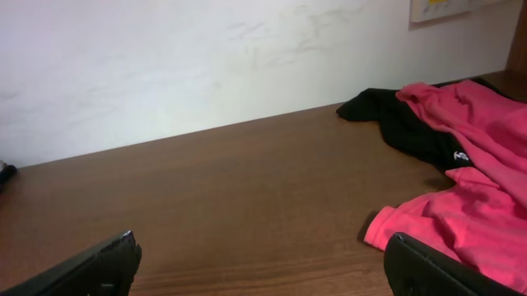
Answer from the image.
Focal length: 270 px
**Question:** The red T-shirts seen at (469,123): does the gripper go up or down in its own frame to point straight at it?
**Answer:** Down

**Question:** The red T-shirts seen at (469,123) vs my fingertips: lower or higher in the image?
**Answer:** Higher

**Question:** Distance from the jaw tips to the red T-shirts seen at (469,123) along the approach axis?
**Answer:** 29.2 cm

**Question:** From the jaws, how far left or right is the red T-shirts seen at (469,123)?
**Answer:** Right: 29.9 cm

